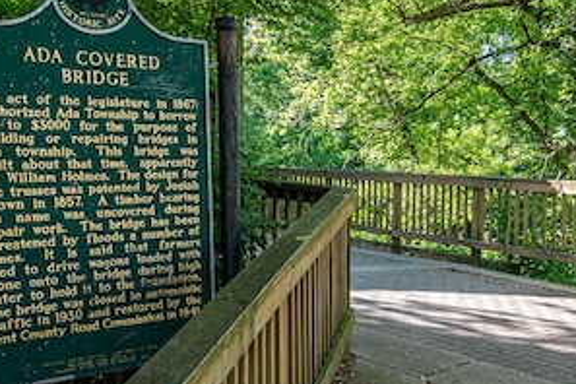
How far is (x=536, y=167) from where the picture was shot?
1414 cm

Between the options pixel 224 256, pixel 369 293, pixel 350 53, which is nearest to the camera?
pixel 224 256

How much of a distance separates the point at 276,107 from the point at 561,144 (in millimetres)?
16553

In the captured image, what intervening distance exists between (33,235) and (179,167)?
2.56 ft

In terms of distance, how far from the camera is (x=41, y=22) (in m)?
2.97

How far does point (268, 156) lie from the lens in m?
23.9

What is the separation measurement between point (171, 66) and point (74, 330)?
4.12 ft

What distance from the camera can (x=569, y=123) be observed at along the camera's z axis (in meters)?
12.1

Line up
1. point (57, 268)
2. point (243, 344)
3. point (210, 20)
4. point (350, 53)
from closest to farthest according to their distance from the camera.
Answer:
point (243, 344)
point (57, 268)
point (210, 20)
point (350, 53)

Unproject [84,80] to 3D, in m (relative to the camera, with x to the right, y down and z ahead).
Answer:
(-0.85, -0.46, 3.10)

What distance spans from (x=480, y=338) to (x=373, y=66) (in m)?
9.73

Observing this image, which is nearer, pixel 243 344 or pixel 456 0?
pixel 243 344

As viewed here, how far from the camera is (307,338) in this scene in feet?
11.9

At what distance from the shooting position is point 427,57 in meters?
14.2

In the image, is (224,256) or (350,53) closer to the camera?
(224,256)

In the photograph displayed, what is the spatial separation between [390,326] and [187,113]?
330cm

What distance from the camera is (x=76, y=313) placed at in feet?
10.1

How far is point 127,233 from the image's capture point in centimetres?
328

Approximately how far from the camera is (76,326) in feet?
10.1

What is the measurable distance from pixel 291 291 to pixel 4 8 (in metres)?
1.81

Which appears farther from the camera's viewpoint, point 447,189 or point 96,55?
point 447,189

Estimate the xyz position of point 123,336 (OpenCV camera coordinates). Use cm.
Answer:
(-72, 63, 324)

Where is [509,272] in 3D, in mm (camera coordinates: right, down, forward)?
(2904, 1061, 9805)
